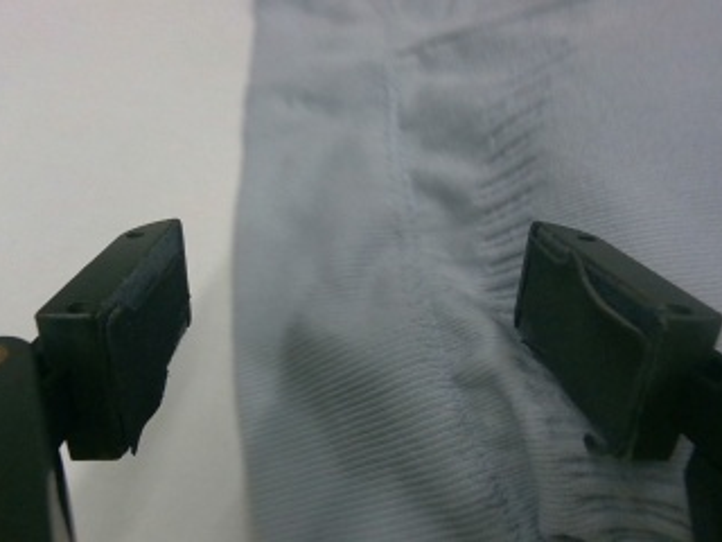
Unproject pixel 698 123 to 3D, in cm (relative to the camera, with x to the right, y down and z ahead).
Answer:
(10.0, -4.4, 15.3)

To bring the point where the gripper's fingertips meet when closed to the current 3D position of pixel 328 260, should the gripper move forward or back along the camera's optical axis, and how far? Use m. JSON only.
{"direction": "forward", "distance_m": 0.023}

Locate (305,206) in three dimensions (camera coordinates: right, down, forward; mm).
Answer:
(-17, -20, 150)

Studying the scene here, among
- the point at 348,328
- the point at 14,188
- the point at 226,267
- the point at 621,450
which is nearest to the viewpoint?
the point at 621,450

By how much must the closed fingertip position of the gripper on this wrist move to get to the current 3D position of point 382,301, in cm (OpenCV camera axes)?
(0.5, 0.5, 1.0)

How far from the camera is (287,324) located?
0.124 m

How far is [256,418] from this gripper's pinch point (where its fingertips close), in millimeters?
42

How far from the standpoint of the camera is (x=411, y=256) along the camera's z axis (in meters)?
0.130

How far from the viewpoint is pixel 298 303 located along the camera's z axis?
0.417ft

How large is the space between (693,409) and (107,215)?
0.552 feet

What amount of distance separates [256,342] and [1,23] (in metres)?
0.246

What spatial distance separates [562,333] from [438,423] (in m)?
0.031

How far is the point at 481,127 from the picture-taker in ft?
0.509

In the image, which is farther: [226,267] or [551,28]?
[551,28]

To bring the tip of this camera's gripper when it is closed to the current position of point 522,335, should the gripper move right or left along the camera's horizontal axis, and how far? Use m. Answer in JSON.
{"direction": "right", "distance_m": 0.034}

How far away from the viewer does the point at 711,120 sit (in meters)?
0.153

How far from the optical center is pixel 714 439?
0.232 feet

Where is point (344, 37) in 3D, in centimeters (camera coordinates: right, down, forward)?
(-0.7, -9.2, 19.1)

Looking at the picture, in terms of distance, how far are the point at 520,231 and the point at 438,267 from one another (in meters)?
0.024

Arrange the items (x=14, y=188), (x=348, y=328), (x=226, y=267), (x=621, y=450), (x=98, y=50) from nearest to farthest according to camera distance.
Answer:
(x=621, y=450)
(x=348, y=328)
(x=226, y=267)
(x=14, y=188)
(x=98, y=50)

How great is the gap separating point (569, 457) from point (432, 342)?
35 mm

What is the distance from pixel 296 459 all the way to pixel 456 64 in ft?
0.459

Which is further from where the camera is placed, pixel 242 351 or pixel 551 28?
pixel 551 28

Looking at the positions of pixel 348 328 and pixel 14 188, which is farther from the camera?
pixel 14 188

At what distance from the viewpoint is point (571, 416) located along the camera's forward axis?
0.097 metres

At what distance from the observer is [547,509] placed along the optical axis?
0.309ft

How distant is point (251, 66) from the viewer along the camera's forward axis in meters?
0.198
